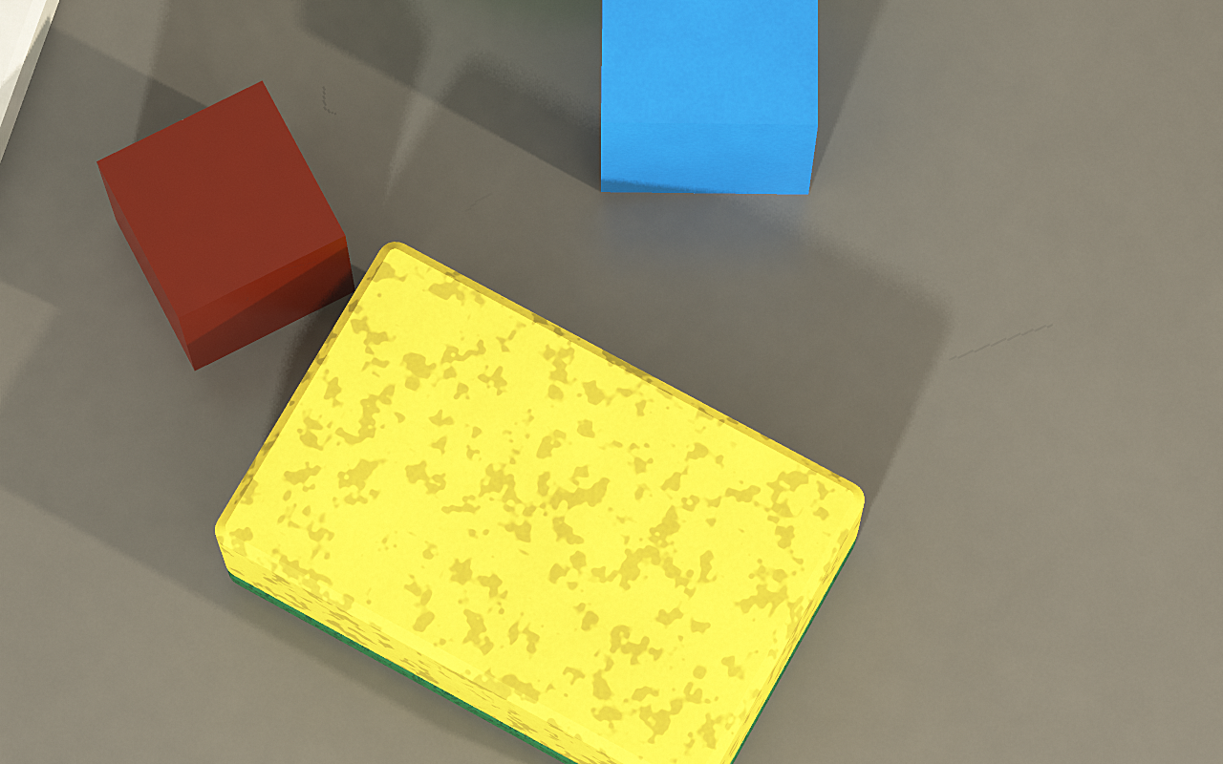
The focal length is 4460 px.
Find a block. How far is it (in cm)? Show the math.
Pixel: (228, 224)
Opposite edges: (142, 268), (315, 181)
Span in pixels = √((315 - 142)² + (268 - 181)²) = 194 px
Physical span ≈ 3.5 cm
Distance from the camera = focal length × physical span / span in pixels = 4460 × 3.5 / 194 = 80.5 cm
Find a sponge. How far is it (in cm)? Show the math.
Pixel: (536, 525)
Opposite edges: (293, 395), (786, 665)
Span in pixels = √((786 - 293)² + (665 - 395)²) = 562 px
Physical span ≈ 10.1 cm
Distance from the camera = focal length × physical span / span in pixels = 4460 × 10.1 / 562 = 80.2 cm
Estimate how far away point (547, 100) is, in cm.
85.2
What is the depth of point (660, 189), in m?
0.84
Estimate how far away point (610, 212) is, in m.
0.85
